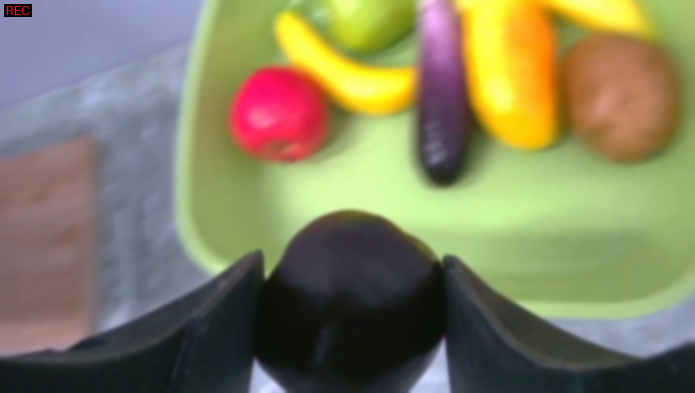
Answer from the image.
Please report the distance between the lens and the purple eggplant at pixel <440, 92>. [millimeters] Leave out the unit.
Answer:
304
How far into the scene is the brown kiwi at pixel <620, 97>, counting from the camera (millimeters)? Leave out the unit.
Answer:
254
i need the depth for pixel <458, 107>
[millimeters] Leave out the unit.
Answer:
303
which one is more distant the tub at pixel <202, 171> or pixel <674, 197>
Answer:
tub at pixel <202, 171>
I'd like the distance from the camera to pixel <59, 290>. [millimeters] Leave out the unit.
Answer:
460
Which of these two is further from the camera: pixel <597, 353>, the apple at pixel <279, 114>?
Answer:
apple at pixel <279, 114>
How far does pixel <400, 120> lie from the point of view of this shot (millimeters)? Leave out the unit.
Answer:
362
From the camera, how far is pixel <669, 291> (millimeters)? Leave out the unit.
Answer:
208
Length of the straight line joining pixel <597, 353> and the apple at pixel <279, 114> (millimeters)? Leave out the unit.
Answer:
293
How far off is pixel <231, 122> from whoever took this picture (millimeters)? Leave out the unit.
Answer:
379
